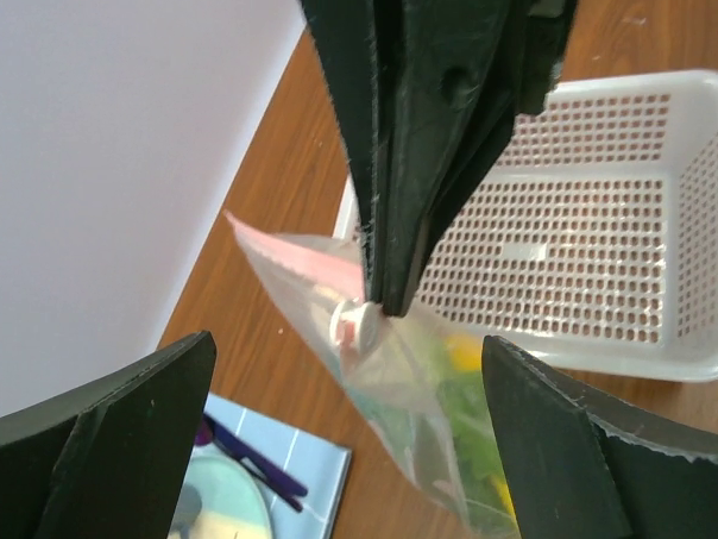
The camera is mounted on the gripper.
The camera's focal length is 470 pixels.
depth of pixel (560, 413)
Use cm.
9.0 centimeters.
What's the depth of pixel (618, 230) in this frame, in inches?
18.0 inches.
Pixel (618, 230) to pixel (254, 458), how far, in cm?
47.8 centimeters.
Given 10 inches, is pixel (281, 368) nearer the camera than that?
No.
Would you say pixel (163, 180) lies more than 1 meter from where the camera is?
No.
